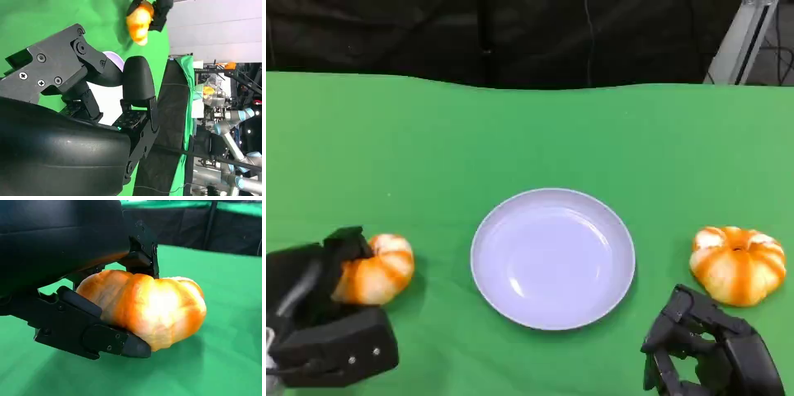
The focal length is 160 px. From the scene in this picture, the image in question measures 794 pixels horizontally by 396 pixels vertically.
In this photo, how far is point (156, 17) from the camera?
40.5cm

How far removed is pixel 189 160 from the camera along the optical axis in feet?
3.39

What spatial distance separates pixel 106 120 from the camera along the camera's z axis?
38.1 cm
